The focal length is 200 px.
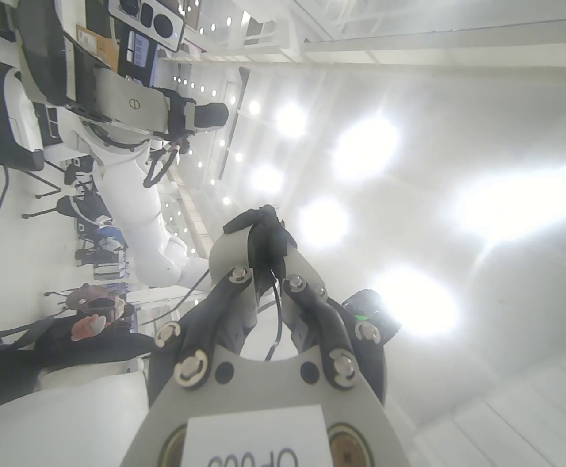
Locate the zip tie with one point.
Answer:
(279,324)

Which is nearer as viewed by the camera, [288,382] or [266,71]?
[288,382]

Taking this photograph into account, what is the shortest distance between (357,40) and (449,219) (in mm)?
3699

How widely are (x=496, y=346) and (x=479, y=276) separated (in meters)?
0.923

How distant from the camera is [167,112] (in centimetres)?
19.5

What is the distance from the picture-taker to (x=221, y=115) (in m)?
0.202

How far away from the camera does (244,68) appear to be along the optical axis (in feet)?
17.972

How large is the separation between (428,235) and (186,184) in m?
6.979

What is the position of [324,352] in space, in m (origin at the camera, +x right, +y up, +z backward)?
(0.017, -0.039, -0.064)

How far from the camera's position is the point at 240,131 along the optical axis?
18.722ft

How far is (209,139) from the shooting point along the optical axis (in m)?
6.345

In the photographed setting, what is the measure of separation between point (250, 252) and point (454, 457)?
485.4 centimetres

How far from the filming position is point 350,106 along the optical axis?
12.678ft

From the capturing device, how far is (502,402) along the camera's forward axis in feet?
9.196

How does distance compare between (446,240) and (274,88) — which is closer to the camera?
(446,240)

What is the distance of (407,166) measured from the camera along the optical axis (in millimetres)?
3098

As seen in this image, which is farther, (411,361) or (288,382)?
(411,361)

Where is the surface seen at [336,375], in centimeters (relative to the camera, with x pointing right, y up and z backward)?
(1.9, -4.3, -5.9)
